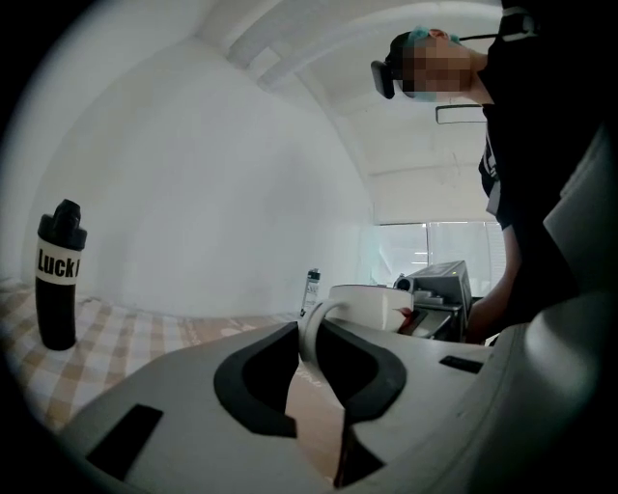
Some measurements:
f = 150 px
- Looking at this photo, is point (402, 258) or point (215, 175) farther from where the picture was taken?
- Point (402, 258)
- If I'm looking through this camera, how far away is point (393, 266)? No need to be exact.
- 2.7 m
- Of point (223, 216) and point (367, 205), which one is farther from the camera?
- Point (367, 205)
- what is distance of point (259, 183) to the camera
No need to be exact.
- 0.6 m
- In this picture, how far from the camera is point (402, 172)? No need to be exact.
- 2.2 m
